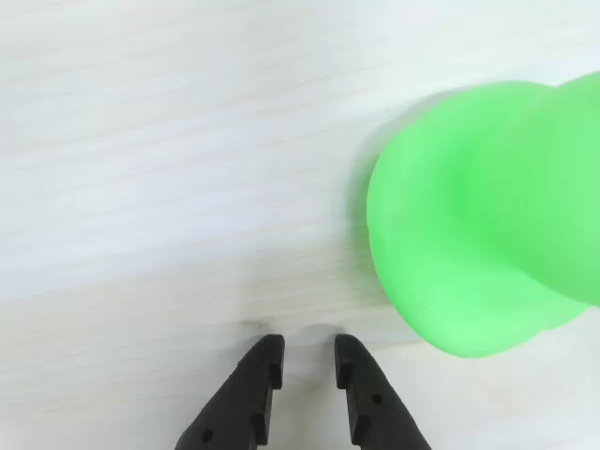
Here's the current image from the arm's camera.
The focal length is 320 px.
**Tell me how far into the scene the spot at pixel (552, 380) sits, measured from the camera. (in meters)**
It's 0.104 meters away.

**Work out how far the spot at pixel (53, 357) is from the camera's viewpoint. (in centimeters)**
Depth: 11.4 centimeters.

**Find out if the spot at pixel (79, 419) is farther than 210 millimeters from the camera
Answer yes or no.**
no

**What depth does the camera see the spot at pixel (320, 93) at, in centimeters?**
The depth is 9.5 centimeters.

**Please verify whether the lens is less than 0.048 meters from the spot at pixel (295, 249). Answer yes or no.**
no

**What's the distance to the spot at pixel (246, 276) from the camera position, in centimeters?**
Estimated at 10.7 centimeters.

